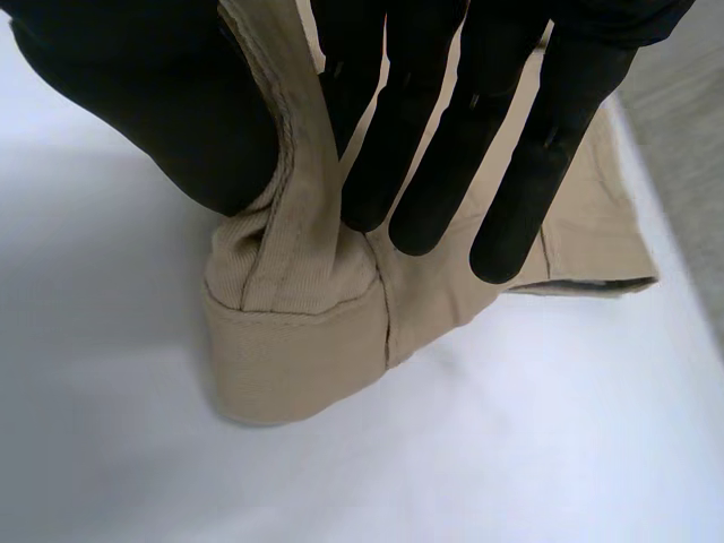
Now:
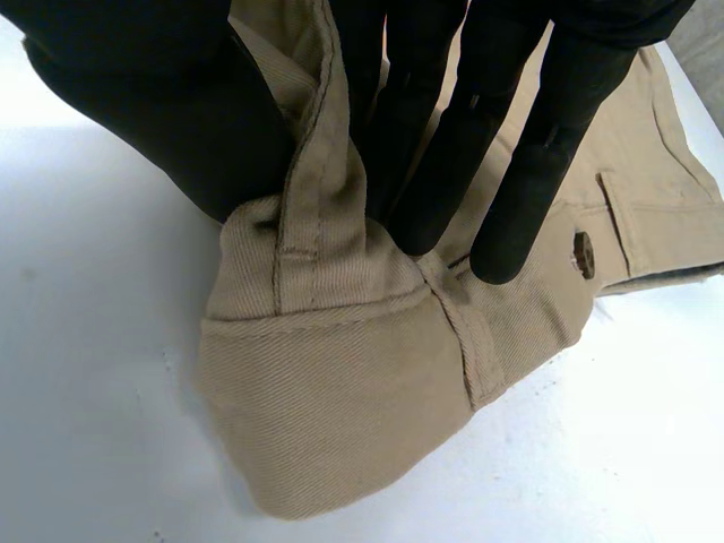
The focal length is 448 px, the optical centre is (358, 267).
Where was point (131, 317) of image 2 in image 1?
out of view
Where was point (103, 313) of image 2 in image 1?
out of view
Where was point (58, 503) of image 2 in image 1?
out of view
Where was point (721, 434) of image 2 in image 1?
[555, 524]
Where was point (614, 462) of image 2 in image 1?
out of view
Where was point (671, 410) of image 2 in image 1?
[500, 498]
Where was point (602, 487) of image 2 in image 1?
out of view
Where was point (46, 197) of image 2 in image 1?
out of view
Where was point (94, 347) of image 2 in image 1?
out of view
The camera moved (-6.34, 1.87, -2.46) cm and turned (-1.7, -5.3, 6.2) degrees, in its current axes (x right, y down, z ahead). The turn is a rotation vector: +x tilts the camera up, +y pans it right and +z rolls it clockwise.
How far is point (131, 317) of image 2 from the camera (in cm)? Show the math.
In image 1: out of view, so can't triangulate
Depth ≈ 11.0 cm
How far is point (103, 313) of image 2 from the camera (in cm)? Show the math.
In image 1: out of view, so can't triangulate
Depth ≈ 10.7 cm
